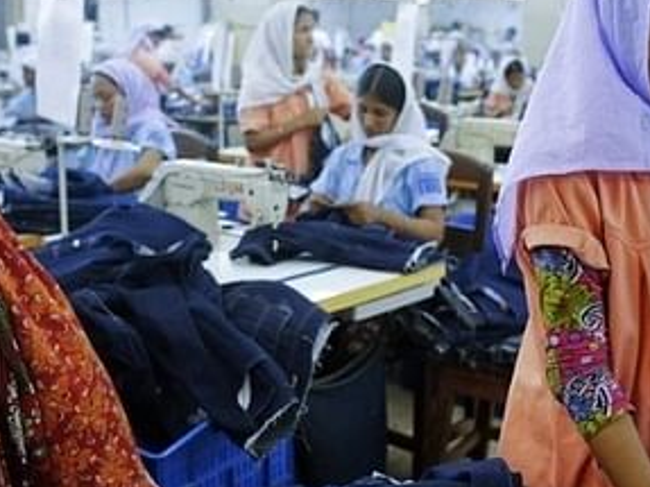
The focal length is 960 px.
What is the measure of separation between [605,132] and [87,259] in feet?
5.06

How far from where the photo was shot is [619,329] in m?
1.13

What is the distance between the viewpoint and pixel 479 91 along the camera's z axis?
36.6 feet

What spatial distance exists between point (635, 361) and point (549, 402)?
0.47 feet

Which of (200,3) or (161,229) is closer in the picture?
(161,229)

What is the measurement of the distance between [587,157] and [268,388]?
46.0 inches

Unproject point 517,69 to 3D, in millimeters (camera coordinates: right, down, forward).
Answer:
(1677, -1517, 8390)

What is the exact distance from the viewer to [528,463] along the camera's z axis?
1292 millimetres

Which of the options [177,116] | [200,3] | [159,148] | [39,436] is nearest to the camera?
[39,436]

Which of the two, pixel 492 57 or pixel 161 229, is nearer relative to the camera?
pixel 161 229

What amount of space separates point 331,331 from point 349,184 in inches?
37.5

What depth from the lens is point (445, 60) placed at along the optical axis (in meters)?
9.34

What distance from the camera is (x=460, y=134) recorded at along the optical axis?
5.27 metres

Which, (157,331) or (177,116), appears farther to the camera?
(177,116)

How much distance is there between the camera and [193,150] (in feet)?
15.2

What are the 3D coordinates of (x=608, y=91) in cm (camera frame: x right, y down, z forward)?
(32, -17, 109)

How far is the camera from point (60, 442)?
5.61 feet

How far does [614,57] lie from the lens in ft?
3.61

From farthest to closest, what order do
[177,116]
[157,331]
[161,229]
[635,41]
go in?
[177,116], [161,229], [157,331], [635,41]

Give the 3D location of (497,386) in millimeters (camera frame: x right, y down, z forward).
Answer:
(484, 401, 2698)

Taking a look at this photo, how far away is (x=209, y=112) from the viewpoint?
9.62 m

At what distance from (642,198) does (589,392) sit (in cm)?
24

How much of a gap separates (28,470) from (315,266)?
4.33 ft
